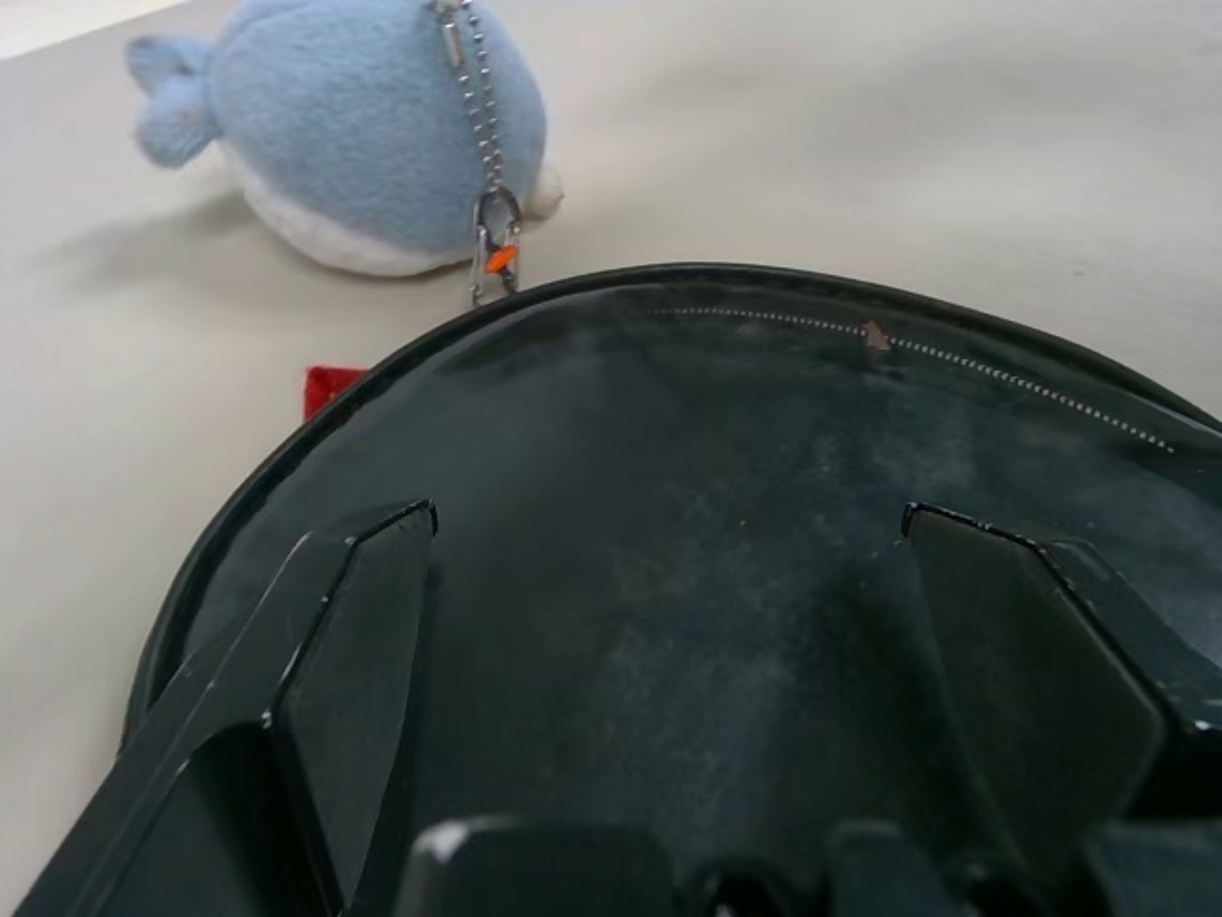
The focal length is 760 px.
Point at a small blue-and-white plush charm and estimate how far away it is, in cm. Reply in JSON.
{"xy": [367, 119], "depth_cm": 18.1}
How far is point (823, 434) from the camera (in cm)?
13.1
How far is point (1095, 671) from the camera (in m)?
0.066
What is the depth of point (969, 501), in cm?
11.9
